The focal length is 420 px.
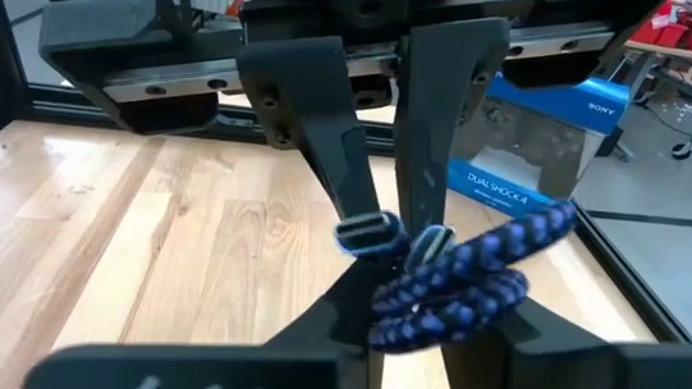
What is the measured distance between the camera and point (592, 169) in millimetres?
2356

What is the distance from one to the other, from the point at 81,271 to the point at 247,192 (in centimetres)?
17.7

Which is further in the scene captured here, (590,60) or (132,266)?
(132,266)

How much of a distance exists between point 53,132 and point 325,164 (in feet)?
1.76

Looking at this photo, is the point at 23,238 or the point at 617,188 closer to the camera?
the point at 23,238

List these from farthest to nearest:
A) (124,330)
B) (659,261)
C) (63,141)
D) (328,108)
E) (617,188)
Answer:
(617,188)
(659,261)
(63,141)
(124,330)
(328,108)

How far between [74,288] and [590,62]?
0.39 meters

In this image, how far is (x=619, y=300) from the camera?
0.43 m

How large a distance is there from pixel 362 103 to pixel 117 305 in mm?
286

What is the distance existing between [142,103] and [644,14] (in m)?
0.17

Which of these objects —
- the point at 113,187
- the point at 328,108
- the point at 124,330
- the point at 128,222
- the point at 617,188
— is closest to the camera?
the point at 328,108

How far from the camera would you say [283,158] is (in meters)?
0.55

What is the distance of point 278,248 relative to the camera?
41.4 centimetres

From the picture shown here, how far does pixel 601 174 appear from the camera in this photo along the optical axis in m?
2.33

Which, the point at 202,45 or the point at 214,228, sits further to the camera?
the point at 214,228

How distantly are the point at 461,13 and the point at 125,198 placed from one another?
1.353 ft

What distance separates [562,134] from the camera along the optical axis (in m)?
0.45

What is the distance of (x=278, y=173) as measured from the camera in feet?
1.70

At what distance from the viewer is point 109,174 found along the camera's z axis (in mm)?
467

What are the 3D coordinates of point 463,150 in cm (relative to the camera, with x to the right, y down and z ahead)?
(15.1, -5.7, 52.5)

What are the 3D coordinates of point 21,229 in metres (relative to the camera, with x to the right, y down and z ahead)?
(-0.294, 0.032, 0.385)

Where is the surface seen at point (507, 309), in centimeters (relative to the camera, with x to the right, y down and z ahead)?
(2.6, 1.9, 6.7)

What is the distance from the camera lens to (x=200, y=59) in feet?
0.43
